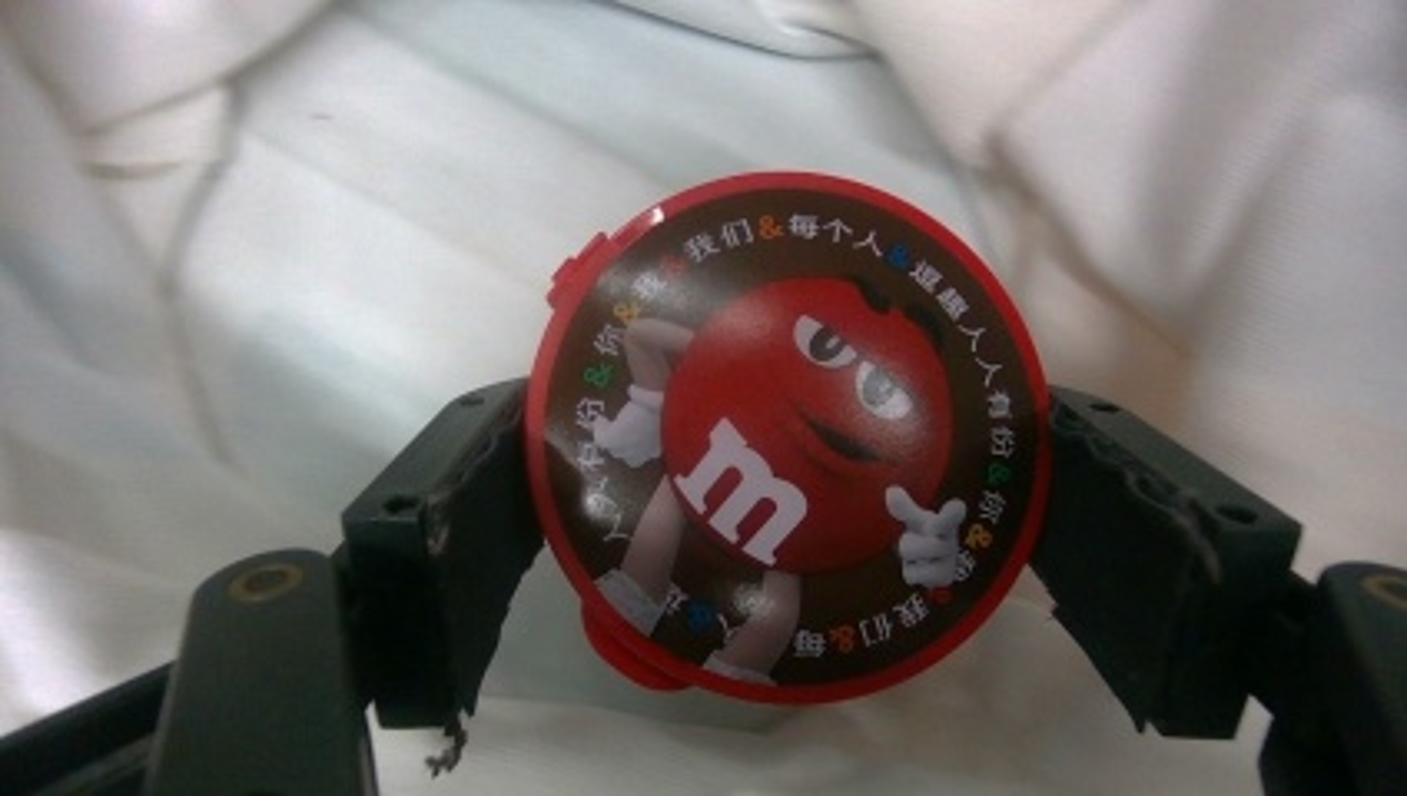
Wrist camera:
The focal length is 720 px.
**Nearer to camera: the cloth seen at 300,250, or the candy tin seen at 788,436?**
candy tin

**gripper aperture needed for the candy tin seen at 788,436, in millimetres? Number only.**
64

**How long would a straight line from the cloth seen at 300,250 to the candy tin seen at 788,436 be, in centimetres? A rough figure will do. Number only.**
13

